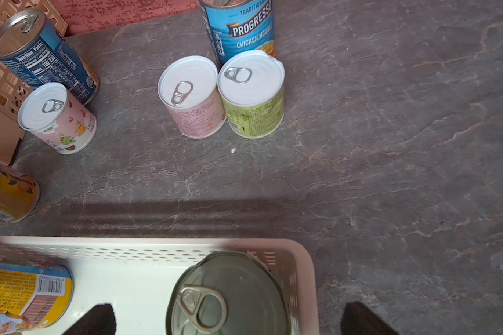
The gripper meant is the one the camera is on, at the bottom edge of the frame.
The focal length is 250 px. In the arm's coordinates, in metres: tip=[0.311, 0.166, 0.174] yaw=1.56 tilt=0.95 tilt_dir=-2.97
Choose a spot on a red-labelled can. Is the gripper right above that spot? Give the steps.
Red-labelled can: pixel (228, 328)
Going straight down, the gripper lands at: (248, 316)
Gap right in the image ≈ -0.011 m
Gap up in the image ≈ -0.006 m
Image right, in the arm's axes = (cos(yaw), sin(yaw)) = (cos(1.56), sin(1.56)) = (0.011, 1.000)
Image up, in the arm's axes = (-sin(yaw), cos(yaw)) = (-1.000, 0.011)
Move = gap right × image right + gap up × image up = -0.011 × (0.011, 1.000) + (-0.006) × (-1.000, 0.011) = (0.006, -0.011) m
Goal = tip + move = (0.311, 0.166) + (0.006, -0.011) = (0.317, 0.155) m
Length of the move = √(0.006² + (-0.011)²) = 0.013 m
Lined up (within 0.02 m)? 0.013 < 0.02, so yes
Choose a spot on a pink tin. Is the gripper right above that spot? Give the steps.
Pink tin: pixel (192, 96)
Going straight down, the gripper lands at: (248, 316)
Gap right in the image ≈ -0.065 m
Gap up in the image ≈ 0.210 m
Image right, in the arm's axes = (cos(yaw), sin(yaw)) = (cos(1.56), sin(1.56)) = (0.011, 1.000)
Image up, in the arm's axes = (-sin(yaw), cos(yaw)) = (-1.000, 0.011)
Move = gap right × image right + gap up × image up = -0.065 × (0.011, 1.000) + 0.210 × (-1.000, 0.011) = (-0.211, -0.063) m
Goal = tip + move = (0.311, 0.166) + (-0.211, -0.063) = (0.100, 0.103) m
Length of the move = √((-0.211)² + (-0.063)²) = 0.220 m
Lined up (within 0.02 m)? 0.220 ≥ 0.02, so no
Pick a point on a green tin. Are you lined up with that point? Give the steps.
Green tin: pixel (252, 94)
Going straight down, the gripper lands at: (248, 316)
Gap right in the image ≈ 0.005 m
Gap up in the image ≈ 0.198 m
Image right, in the arm's axes = (cos(yaw), sin(yaw)) = (cos(1.56), sin(1.56)) = (0.011, 1.000)
Image up, in the arm's axes = (-sin(yaw), cos(yaw)) = (-1.000, 0.011)
Move = gap right × image right + gap up × image up = 0.005 × (0.011, 1.000) + 0.198 × (-1.000, 0.011) = (-0.198, 0.007) m
Goal = tip + move = (0.311, 0.166) + (-0.198, 0.007) = (0.113, 0.173) m
Length of the move = √((-0.198)² + 0.007²) = 0.198 m
Lined up (within 0.02 m)? 0.198 ≥ 0.02, so no
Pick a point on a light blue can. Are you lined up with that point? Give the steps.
Light blue can: pixel (238, 19)
Going straight down, the gripper lands at: (248, 316)
Gap right in the image ≈ -0.002 m
Gap up in the image ≈ 0.266 m
Image right, in the arm's axes = (cos(yaw), sin(yaw)) = (cos(1.56), sin(1.56)) = (0.011, 1.000)
Image up, in the arm's axes = (-sin(yaw), cos(yaw)) = (-1.000, 0.011)
Move = gap right × image right + gap up × image up = -0.002 × (0.011, 1.000) + 0.266 × (-1.000, 0.011) = (-0.266, 0.001) m
Goal = tip + move = (0.311, 0.166) + (-0.266, 0.001) = (0.045, 0.167) m
Length of the move = √((-0.266)² + 0.001²) = 0.266 m
Lined up (within 0.02 m)? 0.266 ≥ 0.02, so no
